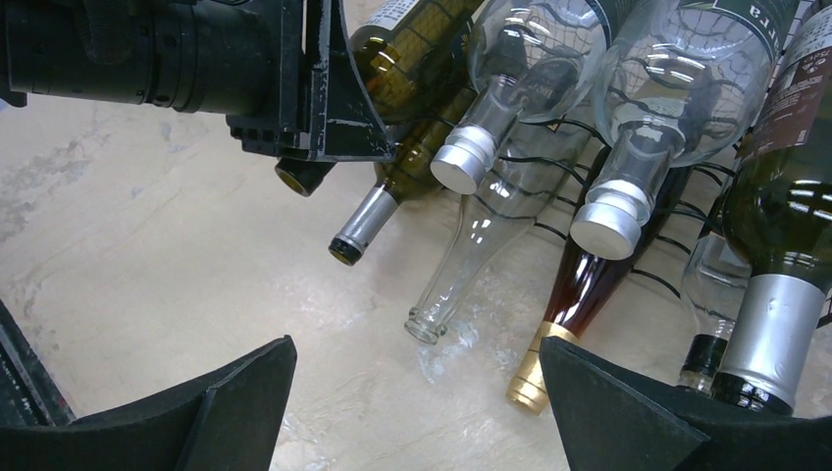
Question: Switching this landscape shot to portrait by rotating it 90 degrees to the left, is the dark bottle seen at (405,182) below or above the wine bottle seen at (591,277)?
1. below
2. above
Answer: 1. below

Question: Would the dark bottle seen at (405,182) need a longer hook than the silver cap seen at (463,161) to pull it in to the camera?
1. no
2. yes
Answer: 2. yes

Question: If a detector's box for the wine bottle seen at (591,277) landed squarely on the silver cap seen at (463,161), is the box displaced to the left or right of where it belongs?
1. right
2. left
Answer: 2. left

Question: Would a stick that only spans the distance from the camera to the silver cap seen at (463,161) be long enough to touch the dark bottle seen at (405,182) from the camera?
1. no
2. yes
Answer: 1. no

